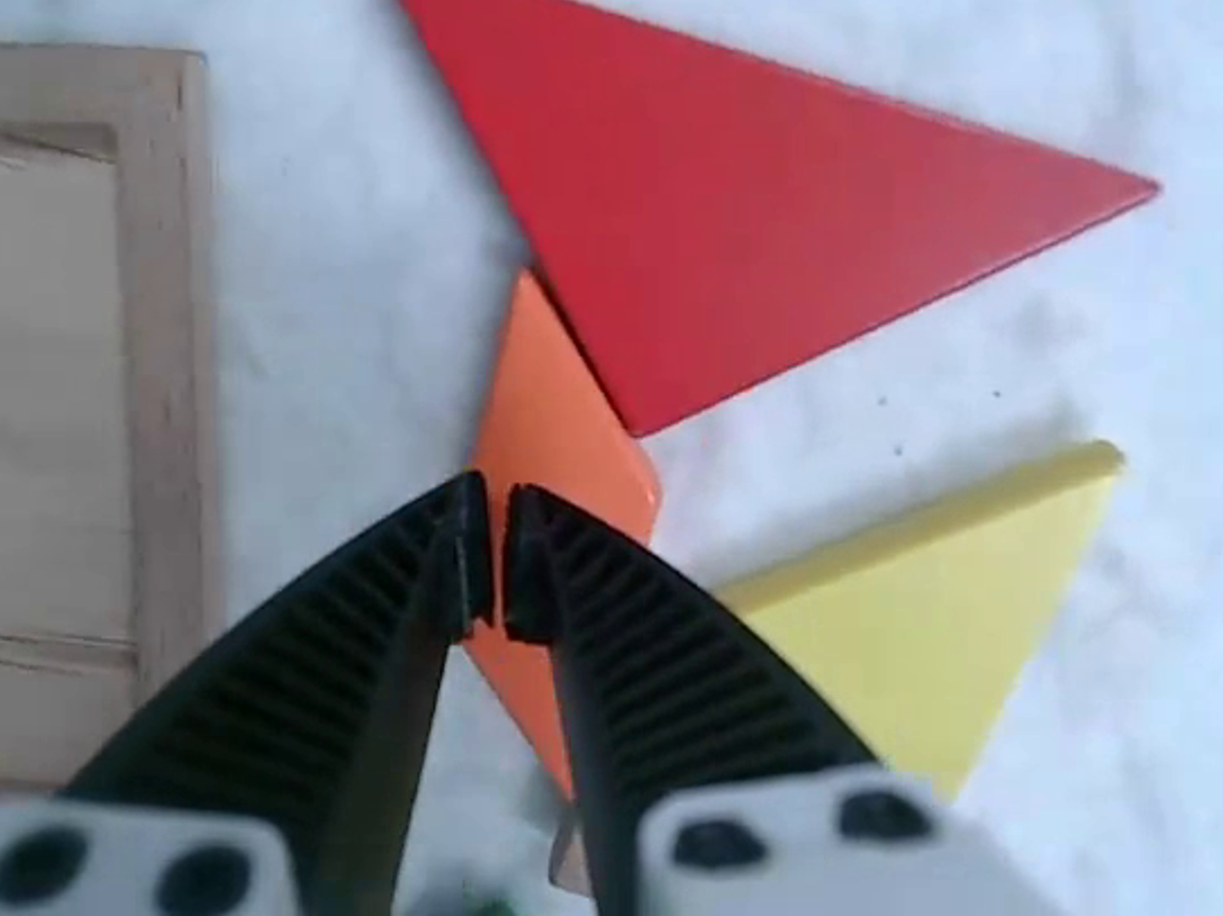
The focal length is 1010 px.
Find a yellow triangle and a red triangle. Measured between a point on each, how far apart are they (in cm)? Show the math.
Yellow triangle: pixel (912, 621), depth ~ 13.0 cm
Red triangle: pixel (732, 210), depth ~ 12.0 cm
Offset across the image ~ 5.6 cm
Depth offset = 13.0 - 12.0 = 1.0 cm
Straight-line distance = sqrt(offset across the image**2 + depth offset**2) = sqrt(5.6**2 + 1.0**2) = 5.7 cm
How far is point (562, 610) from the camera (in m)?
0.107
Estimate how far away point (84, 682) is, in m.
0.155
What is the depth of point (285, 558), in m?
0.148
